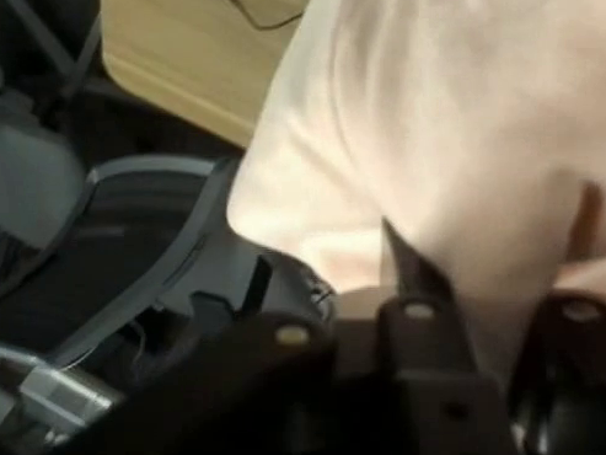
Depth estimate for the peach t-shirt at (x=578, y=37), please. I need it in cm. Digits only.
13.0
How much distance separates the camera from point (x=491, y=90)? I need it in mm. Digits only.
136
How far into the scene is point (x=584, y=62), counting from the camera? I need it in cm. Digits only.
13.1
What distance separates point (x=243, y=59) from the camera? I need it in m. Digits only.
1.242
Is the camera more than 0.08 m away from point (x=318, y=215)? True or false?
True.
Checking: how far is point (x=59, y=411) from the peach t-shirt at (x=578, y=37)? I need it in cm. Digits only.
287.0
